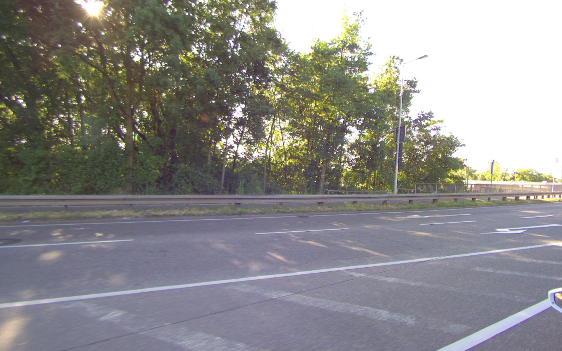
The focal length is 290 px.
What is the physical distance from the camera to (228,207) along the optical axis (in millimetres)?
11535

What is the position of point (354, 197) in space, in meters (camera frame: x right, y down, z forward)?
(3.48, 0.93, 13.95)

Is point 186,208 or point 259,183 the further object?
point 259,183

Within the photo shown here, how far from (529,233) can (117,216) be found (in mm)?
12780

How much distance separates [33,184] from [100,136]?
4.02 m

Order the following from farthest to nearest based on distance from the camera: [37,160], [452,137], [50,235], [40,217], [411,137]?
[411,137] → [452,137] → [37,160] → [40,217] → [50,235]

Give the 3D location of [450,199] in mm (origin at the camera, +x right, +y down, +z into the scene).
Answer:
(10176, 1268, 17527)

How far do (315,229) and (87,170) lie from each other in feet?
35.5

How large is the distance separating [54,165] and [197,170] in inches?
236

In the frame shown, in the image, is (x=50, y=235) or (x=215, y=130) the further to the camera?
(x=215, y=130)

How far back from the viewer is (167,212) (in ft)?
34.3

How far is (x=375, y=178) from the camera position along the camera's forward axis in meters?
26.0

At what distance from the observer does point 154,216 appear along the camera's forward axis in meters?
10.1

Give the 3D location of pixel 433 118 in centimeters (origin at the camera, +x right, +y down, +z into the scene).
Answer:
(1244, -472, 2380)

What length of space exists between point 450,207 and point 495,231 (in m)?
7.67

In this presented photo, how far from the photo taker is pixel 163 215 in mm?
10251

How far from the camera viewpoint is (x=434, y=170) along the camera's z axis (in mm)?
22765

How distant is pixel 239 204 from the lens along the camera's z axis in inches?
474

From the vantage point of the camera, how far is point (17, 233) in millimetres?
7225

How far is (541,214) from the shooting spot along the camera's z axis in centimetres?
1299

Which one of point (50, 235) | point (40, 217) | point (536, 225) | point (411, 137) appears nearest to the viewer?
point (50, 235)

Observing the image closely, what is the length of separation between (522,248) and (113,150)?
14.6 meters

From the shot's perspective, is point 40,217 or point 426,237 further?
point 40,217
